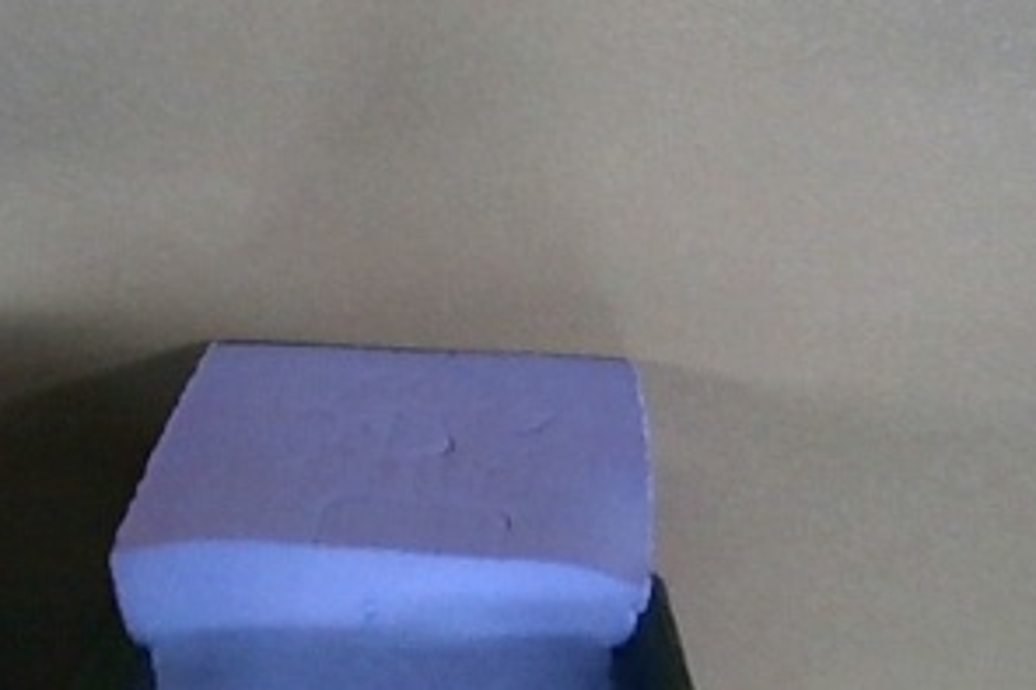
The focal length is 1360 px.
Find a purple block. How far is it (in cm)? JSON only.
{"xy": [327, 485], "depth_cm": 14.9}
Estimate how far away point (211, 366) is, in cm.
17.7
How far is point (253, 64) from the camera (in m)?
0.183
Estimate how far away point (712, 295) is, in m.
0.188
